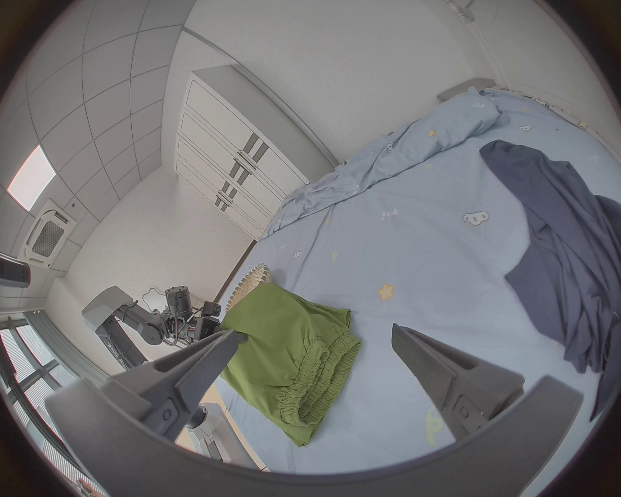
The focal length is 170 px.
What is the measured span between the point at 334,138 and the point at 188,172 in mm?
1954

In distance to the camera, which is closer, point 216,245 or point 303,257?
point 303,257

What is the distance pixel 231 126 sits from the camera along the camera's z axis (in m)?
1.17

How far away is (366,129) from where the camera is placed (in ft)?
4.21

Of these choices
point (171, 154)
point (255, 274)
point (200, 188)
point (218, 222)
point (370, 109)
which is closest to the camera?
point (255, 274)

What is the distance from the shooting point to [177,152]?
161.1cm

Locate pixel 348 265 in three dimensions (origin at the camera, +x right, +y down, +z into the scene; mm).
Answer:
(102, 43, 433)

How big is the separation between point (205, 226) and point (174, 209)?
2.562 ft

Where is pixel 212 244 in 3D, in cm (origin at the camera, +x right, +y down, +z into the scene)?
(-211.4, -9.5, 335.2)

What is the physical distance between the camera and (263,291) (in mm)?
360

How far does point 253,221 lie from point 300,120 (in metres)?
1.40

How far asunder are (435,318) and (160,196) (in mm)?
4432

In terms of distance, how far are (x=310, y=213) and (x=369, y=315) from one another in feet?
2.29

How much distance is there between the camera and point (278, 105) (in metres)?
1.34

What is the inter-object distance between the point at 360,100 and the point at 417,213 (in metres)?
1.38

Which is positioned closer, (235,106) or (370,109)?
(235,106)

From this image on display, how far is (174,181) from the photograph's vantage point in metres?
2.96

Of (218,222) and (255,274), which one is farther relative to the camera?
(218,222)

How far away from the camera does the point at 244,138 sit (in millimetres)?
1247

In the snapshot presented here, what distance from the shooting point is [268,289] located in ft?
1.19

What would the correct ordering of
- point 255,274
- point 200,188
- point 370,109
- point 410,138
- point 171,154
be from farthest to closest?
1. point 171,154
2. point 200,188
3. point 370,109
4. point 255,274
5. point 410,138

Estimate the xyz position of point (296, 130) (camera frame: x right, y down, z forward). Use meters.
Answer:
(-0.134, -1.170, 1.448)

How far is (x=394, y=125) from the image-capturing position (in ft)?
3.77
